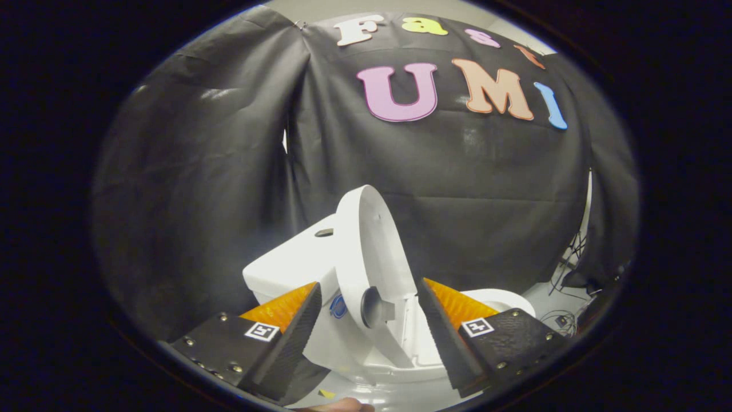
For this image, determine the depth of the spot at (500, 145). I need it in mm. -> Roughly 556 millimeters.
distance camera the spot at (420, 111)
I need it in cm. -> Roughly 59.1 centimeters.
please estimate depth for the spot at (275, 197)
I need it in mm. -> Roughly 637 millimeters.
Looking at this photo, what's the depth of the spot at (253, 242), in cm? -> Roughly 54.6 centimeters.
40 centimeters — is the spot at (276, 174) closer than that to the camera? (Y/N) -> N.
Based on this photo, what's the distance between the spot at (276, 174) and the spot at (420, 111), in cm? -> Roughly 60.5 centimeters.
